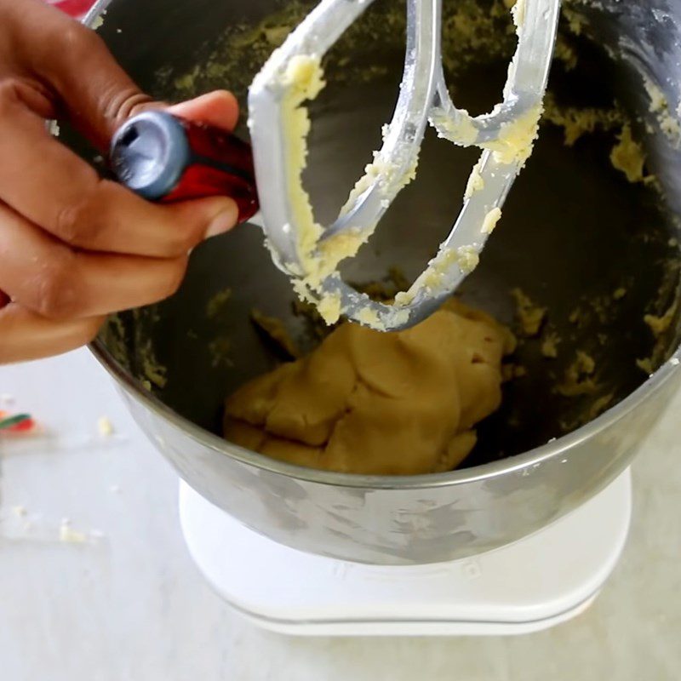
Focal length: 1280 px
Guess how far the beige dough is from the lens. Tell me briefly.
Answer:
The beige dough appears at a camera distance of 66.5 cm.
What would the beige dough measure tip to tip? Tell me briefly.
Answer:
In the real world, the longest dimension of the beige dough is about 15.6 cm.
